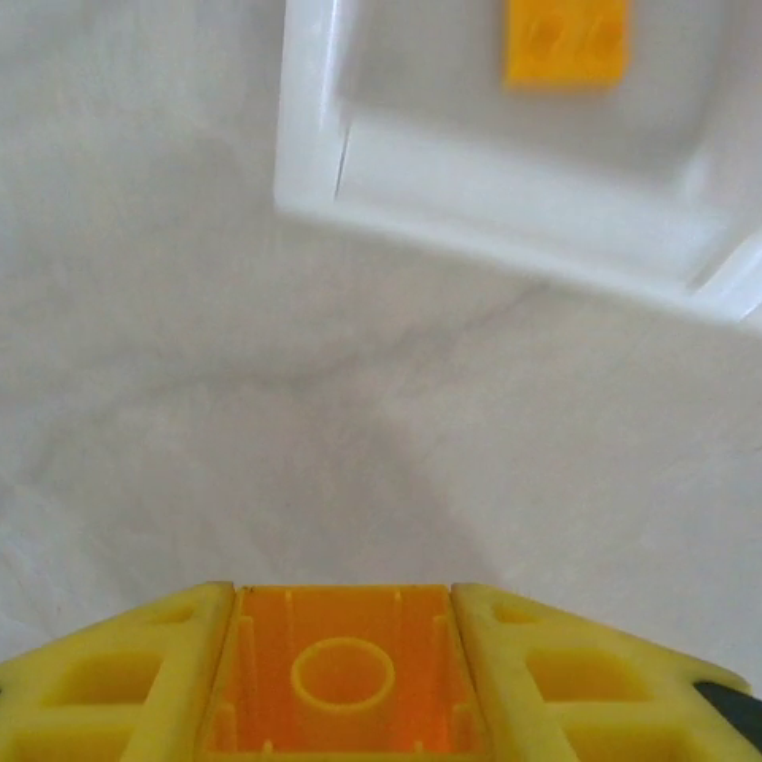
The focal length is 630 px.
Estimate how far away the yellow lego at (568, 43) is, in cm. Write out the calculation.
True span ~ 3.3 cm
Edges: (507, 43), (629, 43)
Apparent span = 629 - 507 = 122 px
Distance from the camera = focal length * true span / apparent span = 630 * 3.3 / 122 = 17.0 cm
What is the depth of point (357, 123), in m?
0.135
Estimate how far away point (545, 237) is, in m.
0.145
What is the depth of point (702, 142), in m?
0.177
